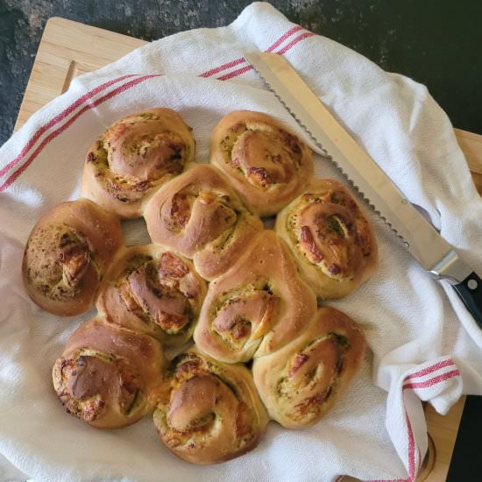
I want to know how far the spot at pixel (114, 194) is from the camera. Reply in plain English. I'd say 62.2 cm.
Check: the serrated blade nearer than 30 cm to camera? no
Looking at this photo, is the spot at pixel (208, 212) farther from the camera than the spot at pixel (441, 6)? no
